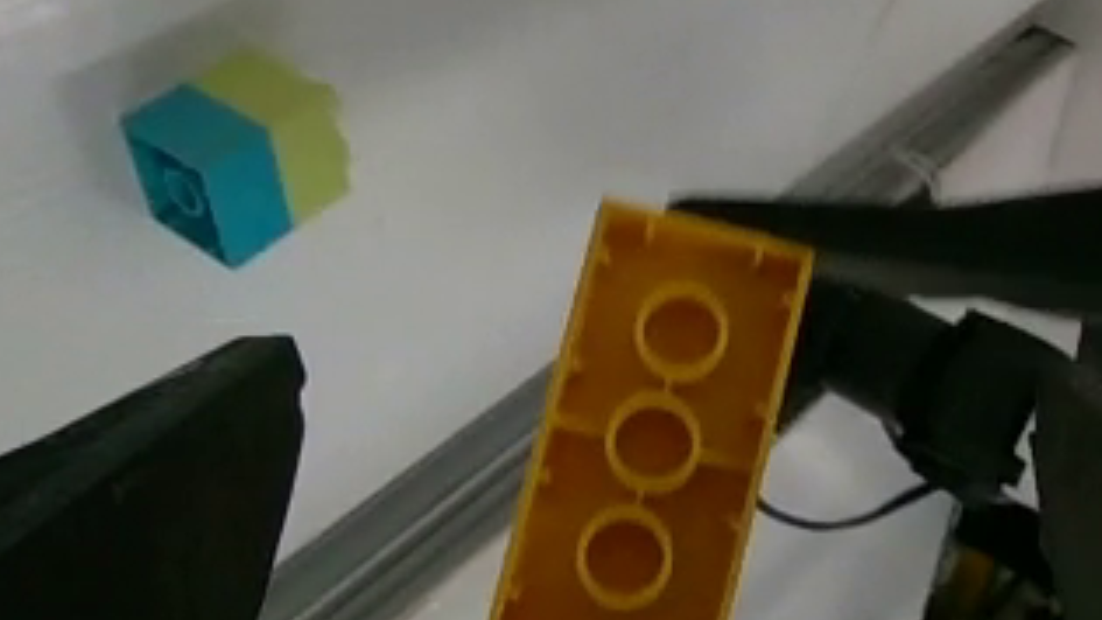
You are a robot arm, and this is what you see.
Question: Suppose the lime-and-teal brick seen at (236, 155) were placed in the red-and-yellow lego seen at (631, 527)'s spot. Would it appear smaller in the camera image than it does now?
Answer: no

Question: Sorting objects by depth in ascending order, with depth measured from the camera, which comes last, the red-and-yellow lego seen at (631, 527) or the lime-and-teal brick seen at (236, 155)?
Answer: the lime-and-teal brick

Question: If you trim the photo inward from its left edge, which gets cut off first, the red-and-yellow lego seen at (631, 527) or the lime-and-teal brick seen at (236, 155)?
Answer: the lime-and-teal brick

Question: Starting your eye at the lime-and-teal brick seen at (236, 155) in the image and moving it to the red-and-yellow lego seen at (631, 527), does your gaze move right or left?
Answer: right

